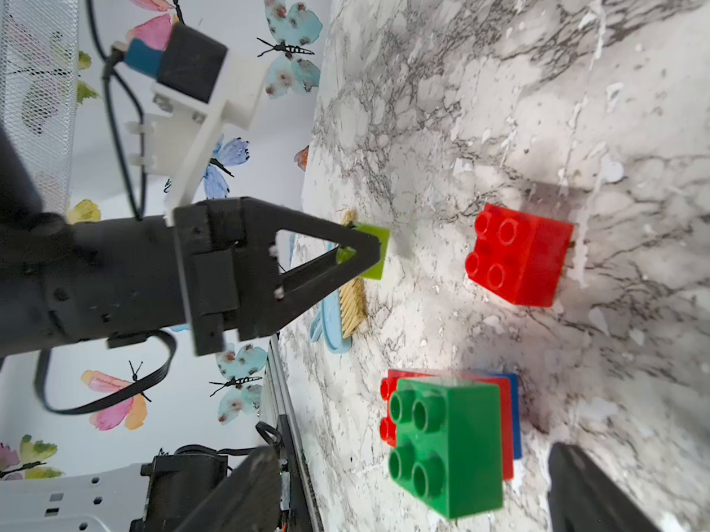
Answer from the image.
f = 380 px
Query: Is pixel (485, 94) further away from the camera than pixel (75, 398)? Format: JSON
Result: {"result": false}
Query: what is distance of pixel (543, 111) to the camera
[cm] Format: JSON
Result: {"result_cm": 15.2}
Query: The green brick at (445, 445) to pixel (543, 111), how far (cm)? Format: JSON
Result: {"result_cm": 13.1}
Query: How distant is pixel (245, 460) from pixel (260, 418) (cm)? Format: JSON
Result: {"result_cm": 71.1}
